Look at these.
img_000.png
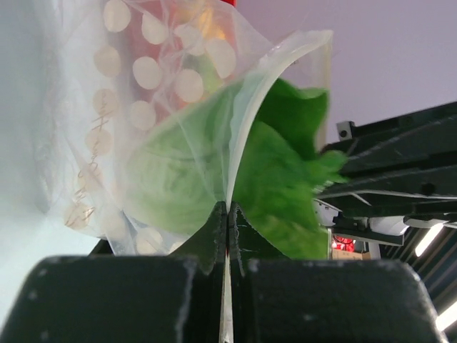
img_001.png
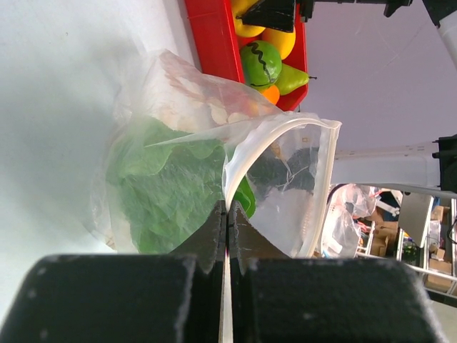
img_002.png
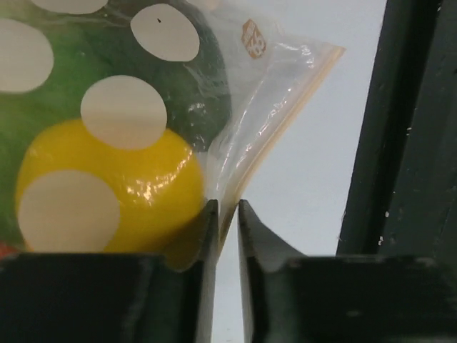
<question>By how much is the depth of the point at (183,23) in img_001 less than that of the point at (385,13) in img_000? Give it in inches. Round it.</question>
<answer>8 in</answer>
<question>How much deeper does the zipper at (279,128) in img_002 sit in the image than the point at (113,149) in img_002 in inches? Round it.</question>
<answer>around 4 in</answer>
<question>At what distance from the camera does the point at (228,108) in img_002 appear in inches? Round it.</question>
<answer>around 7 in</answer>
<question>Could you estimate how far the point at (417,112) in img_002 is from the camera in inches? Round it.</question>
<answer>around 9 in</answer>
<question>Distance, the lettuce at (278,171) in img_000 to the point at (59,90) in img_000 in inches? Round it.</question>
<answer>around 9 in</answer>
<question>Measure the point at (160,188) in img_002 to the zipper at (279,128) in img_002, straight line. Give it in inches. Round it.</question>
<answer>around 5 in</answer>
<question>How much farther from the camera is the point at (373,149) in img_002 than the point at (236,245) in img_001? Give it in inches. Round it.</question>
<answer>6 in</answer>
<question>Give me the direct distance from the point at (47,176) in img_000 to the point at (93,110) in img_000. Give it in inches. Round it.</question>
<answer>around 3 in</answer>
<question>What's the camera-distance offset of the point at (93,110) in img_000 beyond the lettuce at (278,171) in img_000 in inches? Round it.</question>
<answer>around 4 in</answer>
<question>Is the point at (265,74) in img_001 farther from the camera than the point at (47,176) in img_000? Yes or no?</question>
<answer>yes</answer>
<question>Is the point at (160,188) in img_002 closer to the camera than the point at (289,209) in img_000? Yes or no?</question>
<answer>yes</answer>
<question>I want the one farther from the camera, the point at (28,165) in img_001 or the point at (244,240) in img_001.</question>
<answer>the point at (28,165) in img_001</answer>
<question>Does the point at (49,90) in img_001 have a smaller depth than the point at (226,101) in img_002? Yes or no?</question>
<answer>no</answer>
